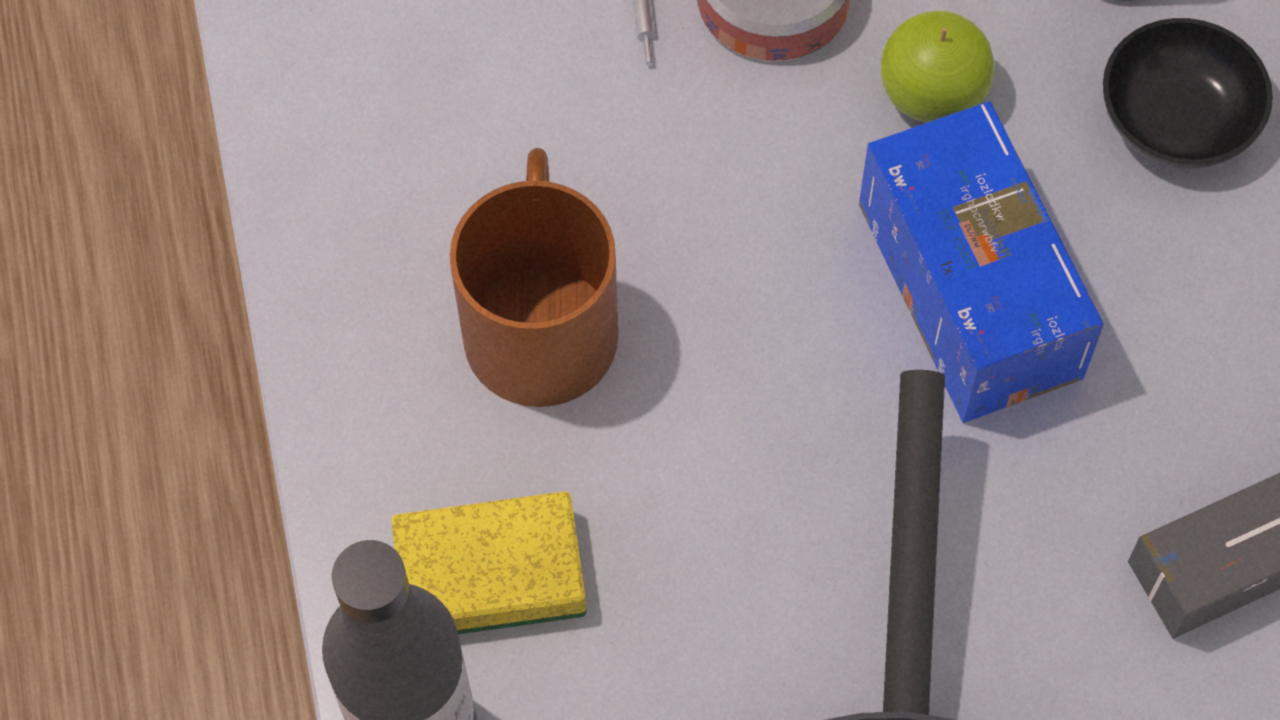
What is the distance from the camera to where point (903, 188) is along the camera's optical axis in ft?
4.260

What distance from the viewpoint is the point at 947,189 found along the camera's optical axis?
1.298 meters

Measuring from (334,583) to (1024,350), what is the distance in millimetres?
393

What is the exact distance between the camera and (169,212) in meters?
2.300

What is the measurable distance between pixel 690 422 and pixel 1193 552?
0.260 meters

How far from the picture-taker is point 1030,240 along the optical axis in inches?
50.61

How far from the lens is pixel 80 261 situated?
89.77 inches

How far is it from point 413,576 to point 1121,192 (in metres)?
0.432

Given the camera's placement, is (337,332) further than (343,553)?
Yes

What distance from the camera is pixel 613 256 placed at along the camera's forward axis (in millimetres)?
1254

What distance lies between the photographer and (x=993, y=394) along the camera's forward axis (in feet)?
4.255

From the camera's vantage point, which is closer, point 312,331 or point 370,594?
point 370,594

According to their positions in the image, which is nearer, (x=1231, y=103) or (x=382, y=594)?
(x=382, y=594)

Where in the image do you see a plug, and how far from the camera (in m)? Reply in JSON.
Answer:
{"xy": [644, 26], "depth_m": 1.407}

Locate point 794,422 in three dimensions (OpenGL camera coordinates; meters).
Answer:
(0.079, -0.032, -1.320)

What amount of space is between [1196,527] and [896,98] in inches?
11.07

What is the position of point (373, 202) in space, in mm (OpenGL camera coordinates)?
(-142, 84, -1374)

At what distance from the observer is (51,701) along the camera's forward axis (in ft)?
6.932

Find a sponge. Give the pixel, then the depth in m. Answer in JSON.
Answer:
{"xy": [496, 560], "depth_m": 1.261}
